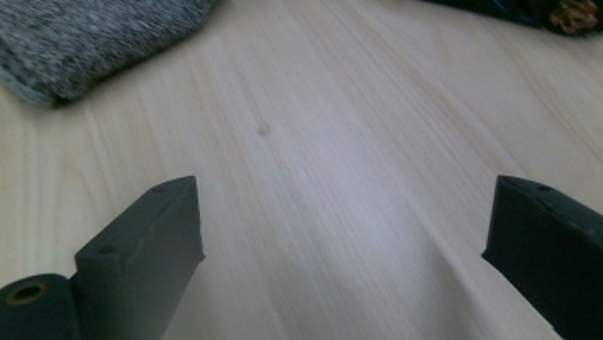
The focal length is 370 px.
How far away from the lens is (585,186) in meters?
0.131

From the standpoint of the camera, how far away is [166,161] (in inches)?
5.95

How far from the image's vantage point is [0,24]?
0.544 feet

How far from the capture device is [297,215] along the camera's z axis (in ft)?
0.443

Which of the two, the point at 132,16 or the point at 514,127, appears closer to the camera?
the point at 514,127

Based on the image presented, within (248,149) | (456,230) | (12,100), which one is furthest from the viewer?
(12,100)

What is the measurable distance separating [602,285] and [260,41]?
161mm

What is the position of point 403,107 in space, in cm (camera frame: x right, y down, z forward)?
(4.3, -2.6, 15.4)

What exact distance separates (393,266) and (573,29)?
13.8cm

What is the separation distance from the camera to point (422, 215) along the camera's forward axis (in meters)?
0.131

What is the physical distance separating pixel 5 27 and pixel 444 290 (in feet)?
0.686

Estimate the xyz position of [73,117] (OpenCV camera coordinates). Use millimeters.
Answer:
(-101, -23, 166)

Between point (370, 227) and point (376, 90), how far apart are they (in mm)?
63

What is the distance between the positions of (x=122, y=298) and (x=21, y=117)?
14.9 centimetres

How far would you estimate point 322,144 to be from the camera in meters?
0.149

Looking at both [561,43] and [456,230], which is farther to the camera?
[561,43]

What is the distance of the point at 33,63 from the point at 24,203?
5.9 centimetres

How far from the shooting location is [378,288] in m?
0.121

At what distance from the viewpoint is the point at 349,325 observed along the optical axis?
11.6 cm

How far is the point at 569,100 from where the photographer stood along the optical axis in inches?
5.90

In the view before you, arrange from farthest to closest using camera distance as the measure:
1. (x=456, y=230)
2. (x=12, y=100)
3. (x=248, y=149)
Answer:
(x=12, y=100) > (x=248, y=149) > (x=456, y=230)

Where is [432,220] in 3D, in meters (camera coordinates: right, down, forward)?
(0.047, 0.018, 0.130)

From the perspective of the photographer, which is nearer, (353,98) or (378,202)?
(378,202)
